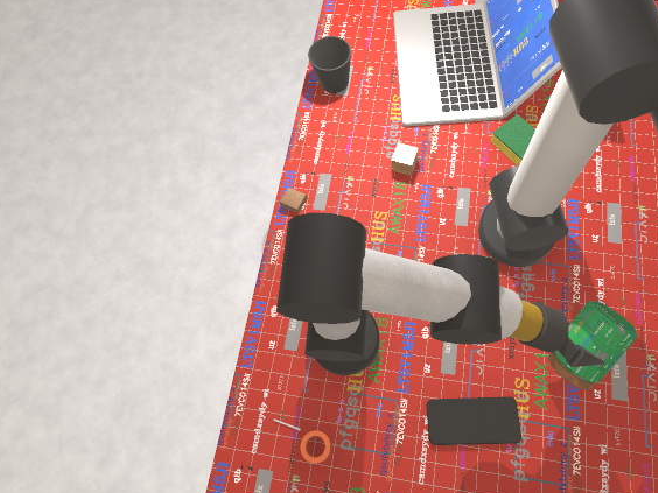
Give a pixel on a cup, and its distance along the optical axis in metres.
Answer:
(331,58), 1.165 metres

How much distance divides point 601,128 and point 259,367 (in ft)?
2.166

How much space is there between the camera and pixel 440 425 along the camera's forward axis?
2.961ft

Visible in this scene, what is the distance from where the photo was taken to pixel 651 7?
52.1cm

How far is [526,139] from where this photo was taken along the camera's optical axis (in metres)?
1.040

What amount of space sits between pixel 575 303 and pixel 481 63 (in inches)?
20.95

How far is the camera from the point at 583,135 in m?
0.638

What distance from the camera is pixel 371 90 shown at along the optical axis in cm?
116.6

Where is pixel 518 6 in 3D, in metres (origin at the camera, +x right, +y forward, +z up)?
(0.381, 1.075, 0.482)

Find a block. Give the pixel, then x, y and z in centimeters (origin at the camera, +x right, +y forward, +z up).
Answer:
(293, 199), at (-6.7, 106.9, 9.1)

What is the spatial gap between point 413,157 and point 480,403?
1.491ft

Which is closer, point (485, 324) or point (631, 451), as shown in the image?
point (485, 324)

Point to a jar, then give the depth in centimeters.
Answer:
(599, 340), 80.4 centimeters

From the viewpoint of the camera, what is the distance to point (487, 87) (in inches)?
44.00

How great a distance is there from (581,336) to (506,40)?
2.044ft

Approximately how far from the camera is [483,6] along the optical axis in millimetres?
1198

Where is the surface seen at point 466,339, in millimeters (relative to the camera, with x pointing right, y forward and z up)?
(185, 748, -125)

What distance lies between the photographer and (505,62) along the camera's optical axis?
3.604ft

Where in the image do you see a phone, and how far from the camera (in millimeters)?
[473, 421], 899 millimeters
